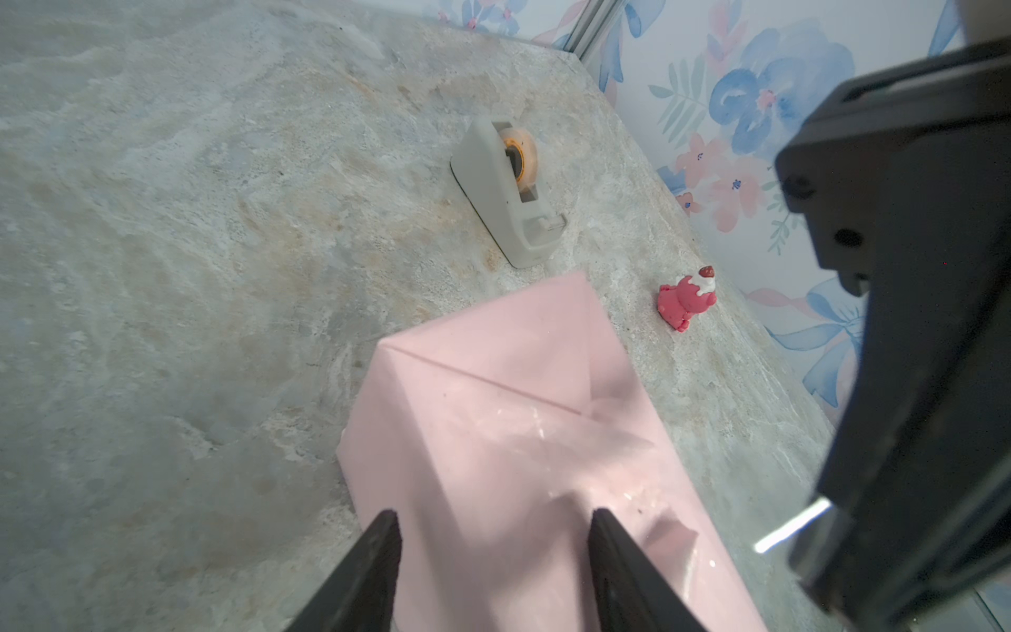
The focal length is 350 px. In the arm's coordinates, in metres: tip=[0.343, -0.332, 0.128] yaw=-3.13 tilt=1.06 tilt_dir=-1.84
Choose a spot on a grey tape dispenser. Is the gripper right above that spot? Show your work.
Grey tape dispenser: pixel (509, 191)
Where the gripper would land: (499, 521)
Error right in the image ≈ 0.049 m
Error up in the image ≈ 0.225 m
Image right, in the arm's axes = (cos(yaw), sin(yaw)) = (cos(-3.13), sin(-3.13)) = (-1.000, -0.012)
Image up, in the arm's axes = (-sin(yaw), cos(yaw)) = (0.012, -1.000)
Move = error right · image right + error up · image up = 0.049 · (-1.000, -0.012) + 0.225 · (0.012, -1.000) = (-0.046, -0.226) m
Target = tip + move = (0.343, -0.332) + (-0.046, -0.226) = (0.297, -0.558) m
Length of the move = √((-0.046)² + (-0.226)²) = 0.231 m
Lined up (within 0.02 m)? 0.231 ≥ 0.02, so no
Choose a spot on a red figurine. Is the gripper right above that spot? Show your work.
Red figurine: pixel (686, 302)
Where the gripper would land: (499, 521)
Error right in the image ≈ 0.258 m
Error up in the image ≈ 0.192 m
Image right, in the arm's axes = (cos(yaw), sin(yaw)) = (cos(-3.13), sin(-3.13)) = (-1.000, -0.012)
Image up, in the arm's axes = (-sin(yaw), cos(yaw)) = (0.012, -1.000)
Move = error right · image right + error up · image up = 0.258 · (-1.000, -0.012) + 0.192 · (0.012, -1.000) = (-0.256, -0.195) m
Target = tip + move = (0.343, -0.332) + (-0.256, -0.195) = (0.087, -0.527) m
Length of the move = √((-0.256)² + (-0.195)²) = 0.322 m
Lined up (within 0.02 m)? 0.322 ≥ 0.02, so no
